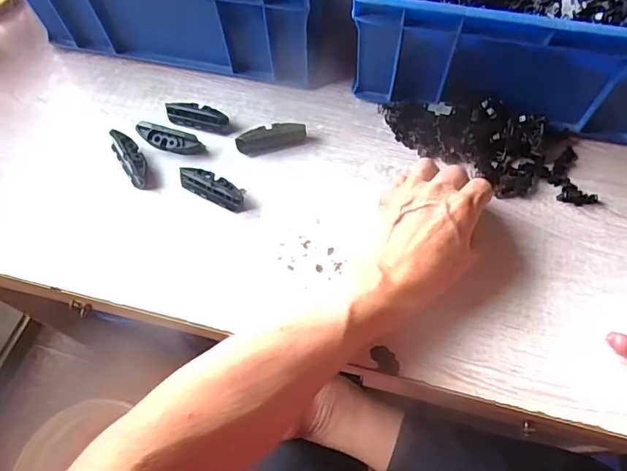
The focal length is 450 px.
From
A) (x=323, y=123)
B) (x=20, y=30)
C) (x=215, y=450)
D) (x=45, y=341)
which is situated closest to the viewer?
(x=215, y=450)

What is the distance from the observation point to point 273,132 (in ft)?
1.519

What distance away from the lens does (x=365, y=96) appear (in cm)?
49.8

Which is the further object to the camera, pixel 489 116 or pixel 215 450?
pixel 489 116

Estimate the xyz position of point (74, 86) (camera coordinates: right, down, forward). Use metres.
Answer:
(-0.273, -0.170, 0.516)

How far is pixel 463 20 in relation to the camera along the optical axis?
383mm

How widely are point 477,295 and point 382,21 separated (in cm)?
25.8

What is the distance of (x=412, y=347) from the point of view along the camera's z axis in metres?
0.374

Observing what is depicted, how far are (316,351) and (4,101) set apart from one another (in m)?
0.465

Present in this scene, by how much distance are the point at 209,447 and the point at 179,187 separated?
25.8 cm

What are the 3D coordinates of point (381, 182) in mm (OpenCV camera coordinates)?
(67, -53, 449)

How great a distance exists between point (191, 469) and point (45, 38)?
535 mm

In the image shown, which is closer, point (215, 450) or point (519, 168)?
point (215, 450)

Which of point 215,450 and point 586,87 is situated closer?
point 215,450

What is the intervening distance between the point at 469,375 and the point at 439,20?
0.982ft

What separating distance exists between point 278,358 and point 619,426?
0.873 feet

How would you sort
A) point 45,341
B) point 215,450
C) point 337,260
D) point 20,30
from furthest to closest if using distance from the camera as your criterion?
1. point 45,341
2. point 20,30
3. point 337,260
4. point 215,450

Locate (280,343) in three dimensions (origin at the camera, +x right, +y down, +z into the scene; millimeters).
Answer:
(-23, 75, 316)

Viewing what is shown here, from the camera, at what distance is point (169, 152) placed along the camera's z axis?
1.533 ft

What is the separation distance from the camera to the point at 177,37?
48.5 cm

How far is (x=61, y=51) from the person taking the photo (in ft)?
1.772

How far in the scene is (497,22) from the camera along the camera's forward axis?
37.6 centimetres

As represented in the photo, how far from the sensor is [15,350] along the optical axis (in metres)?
1.144
